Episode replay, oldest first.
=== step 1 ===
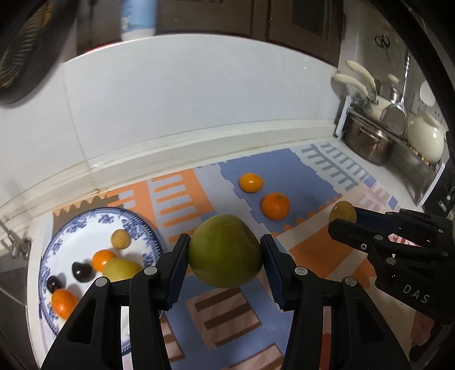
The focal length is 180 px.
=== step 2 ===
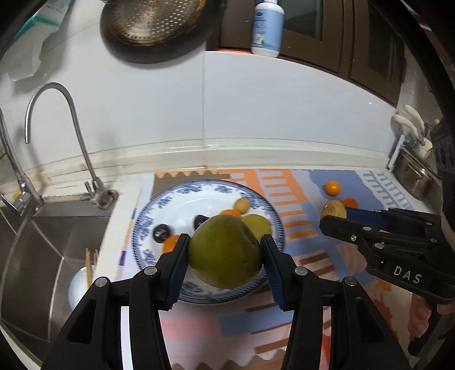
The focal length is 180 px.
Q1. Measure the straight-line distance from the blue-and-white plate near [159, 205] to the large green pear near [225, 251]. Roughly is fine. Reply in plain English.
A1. 21 centimeters

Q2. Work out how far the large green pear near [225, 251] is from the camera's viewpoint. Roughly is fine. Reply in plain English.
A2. The camera is 9 centimeters from the large green pear near [225, 251].

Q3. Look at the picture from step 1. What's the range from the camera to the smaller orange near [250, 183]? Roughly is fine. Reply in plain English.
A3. Somewhere near 27 centimeters.

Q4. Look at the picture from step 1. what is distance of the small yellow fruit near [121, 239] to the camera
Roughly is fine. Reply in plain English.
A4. Depth: 18 centimeters.

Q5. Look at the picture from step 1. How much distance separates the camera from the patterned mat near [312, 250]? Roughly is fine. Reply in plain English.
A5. Depth: 21 centimeters.

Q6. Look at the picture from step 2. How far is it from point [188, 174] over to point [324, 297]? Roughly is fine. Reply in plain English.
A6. 32 centimeters or so.

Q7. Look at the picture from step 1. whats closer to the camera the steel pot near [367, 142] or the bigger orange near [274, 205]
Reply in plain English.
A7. The bigger orange is closer to the camera.

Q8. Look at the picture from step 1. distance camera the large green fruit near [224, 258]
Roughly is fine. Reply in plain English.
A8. Close to 9 centimeters.

